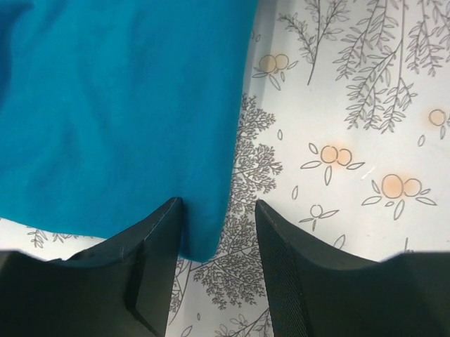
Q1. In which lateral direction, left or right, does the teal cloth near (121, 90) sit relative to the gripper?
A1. It's left for the teal cloth near (121, 90).

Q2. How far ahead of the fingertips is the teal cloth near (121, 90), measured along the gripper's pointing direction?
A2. It's 5.2 cm.

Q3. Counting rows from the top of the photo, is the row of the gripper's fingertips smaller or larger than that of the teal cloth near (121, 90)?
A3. The row number is larger for the gripper's fingertips.

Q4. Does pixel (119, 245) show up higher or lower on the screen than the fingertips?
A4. Pixel (119, 245) is lower in the 2D image.

